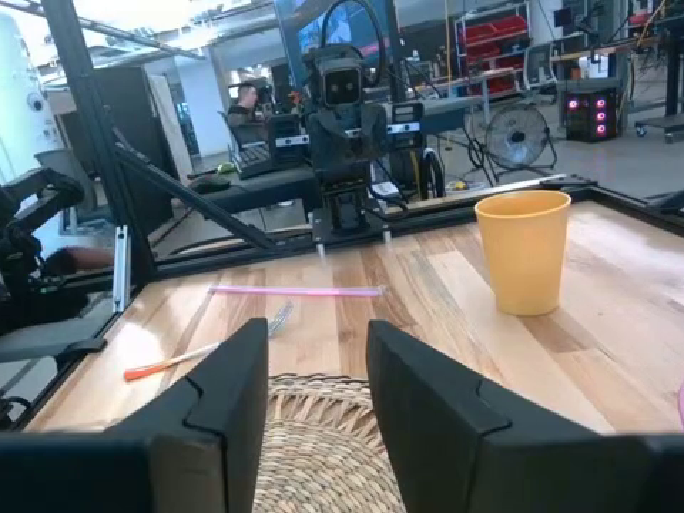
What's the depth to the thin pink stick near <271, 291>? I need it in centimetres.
I'd estimate 63.2 centimetres.
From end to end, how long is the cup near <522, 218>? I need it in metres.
It's 0.120 metres long.
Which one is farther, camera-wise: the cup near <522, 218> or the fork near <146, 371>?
The fork.
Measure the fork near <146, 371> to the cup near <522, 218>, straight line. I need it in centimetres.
Roughly 39.6 centimetres in a straight line.
